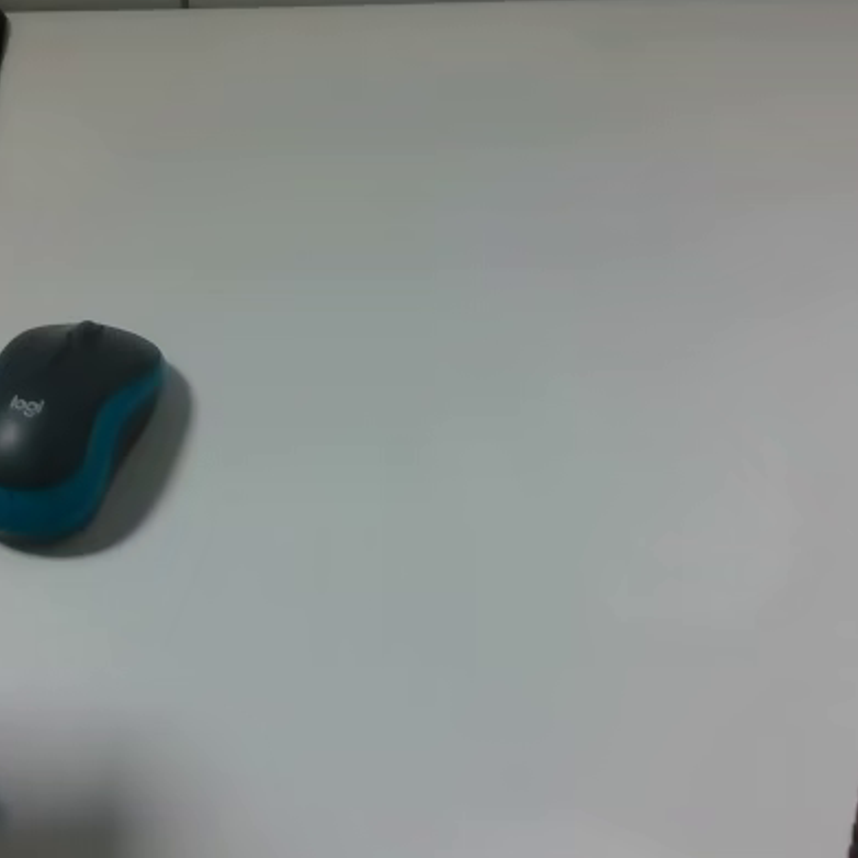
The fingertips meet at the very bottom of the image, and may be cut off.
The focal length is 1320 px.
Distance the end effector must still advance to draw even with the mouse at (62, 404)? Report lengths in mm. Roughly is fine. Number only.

315

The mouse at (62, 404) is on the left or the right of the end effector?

left

